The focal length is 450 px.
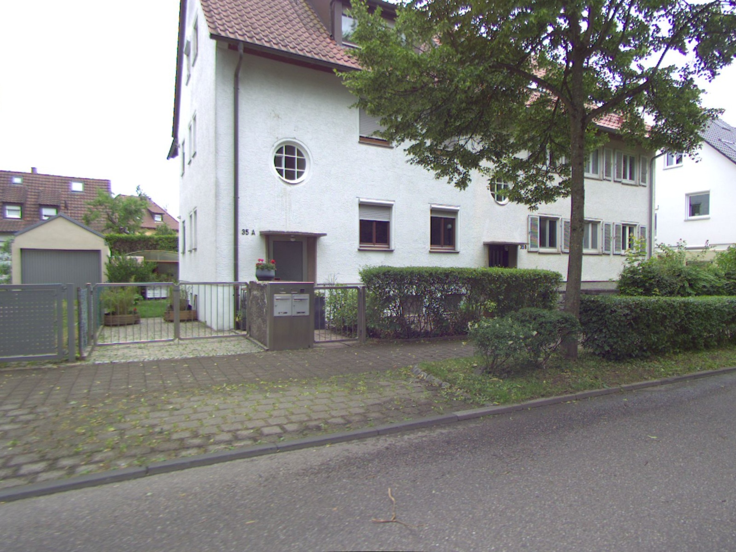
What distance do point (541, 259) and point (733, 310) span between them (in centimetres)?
665

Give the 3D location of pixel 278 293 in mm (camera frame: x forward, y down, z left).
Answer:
(8448, 314, 1670)

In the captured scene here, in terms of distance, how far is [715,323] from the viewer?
9.33 m

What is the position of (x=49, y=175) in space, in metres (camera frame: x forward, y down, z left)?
(35.64, -7.50, 24.58)

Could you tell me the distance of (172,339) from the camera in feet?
29.8

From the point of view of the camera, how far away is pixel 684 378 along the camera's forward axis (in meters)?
7.05

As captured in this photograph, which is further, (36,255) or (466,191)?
(36,255)

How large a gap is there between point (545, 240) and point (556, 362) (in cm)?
1041

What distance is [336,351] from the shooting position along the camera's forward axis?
26.6 feet

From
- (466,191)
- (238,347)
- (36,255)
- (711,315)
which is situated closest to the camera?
(238,347)

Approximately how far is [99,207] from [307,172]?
23.2 metres

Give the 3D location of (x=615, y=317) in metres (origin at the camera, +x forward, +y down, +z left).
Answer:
(7.41, 0.66, -4.10)

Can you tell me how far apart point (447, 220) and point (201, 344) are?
9.53 meters

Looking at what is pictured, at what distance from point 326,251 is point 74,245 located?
563 inches

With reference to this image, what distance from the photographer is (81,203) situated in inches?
1376

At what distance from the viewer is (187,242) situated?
604 inches

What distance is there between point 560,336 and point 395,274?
11.8 feet

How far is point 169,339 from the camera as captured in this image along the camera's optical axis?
9159 mm

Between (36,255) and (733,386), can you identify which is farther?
(36,255)

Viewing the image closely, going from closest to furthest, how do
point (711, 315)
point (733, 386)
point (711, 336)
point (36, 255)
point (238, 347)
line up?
point (733, 386) → point (238, 347) → point (711, 315) → point (711, 336) → point (36, 255)

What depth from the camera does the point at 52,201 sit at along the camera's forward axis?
33.0 m

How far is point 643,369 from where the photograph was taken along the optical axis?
7146mm

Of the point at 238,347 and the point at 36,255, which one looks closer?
the point at 238,347
